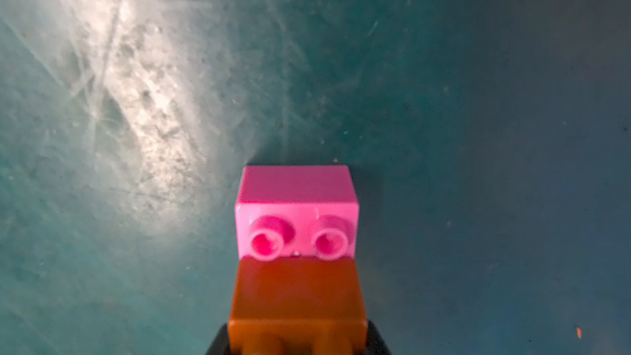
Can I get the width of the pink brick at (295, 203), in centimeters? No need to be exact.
3 centimeters
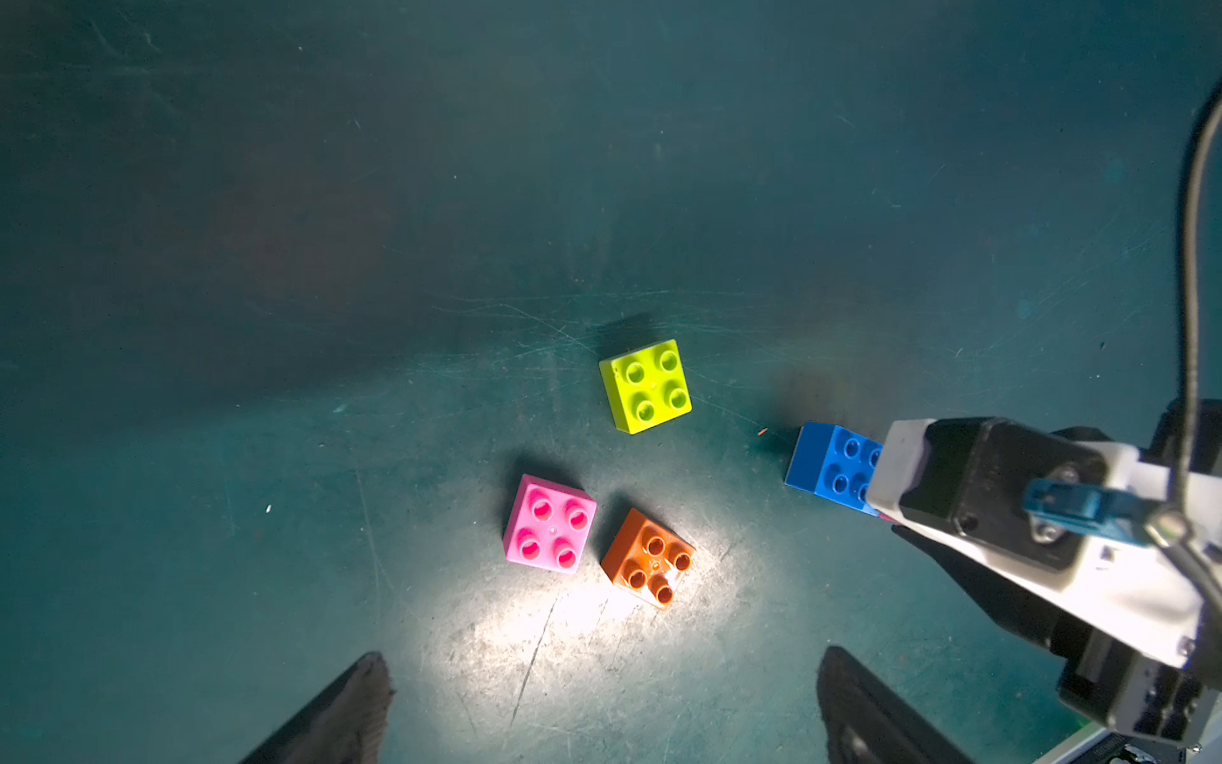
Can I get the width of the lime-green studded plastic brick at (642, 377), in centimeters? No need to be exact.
3 centimeters
